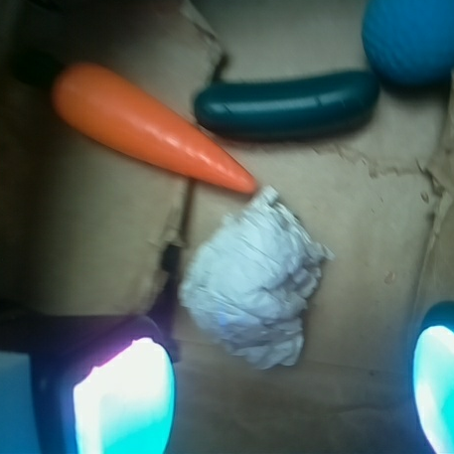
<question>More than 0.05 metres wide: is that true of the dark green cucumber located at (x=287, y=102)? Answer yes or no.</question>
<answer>No.</answer>
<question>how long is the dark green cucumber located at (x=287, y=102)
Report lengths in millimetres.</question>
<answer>71 millimetres.</answer>
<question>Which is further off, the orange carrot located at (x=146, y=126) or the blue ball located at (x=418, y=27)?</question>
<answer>The orange carrot.</answer>
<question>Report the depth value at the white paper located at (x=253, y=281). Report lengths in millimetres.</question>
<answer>97 millimetres.</answer>
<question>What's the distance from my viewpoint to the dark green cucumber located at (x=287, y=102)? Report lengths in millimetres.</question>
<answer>122 millimetres.</answer>
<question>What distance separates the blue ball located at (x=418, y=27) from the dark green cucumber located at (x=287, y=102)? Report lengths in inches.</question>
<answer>2.0 inches.</answer>
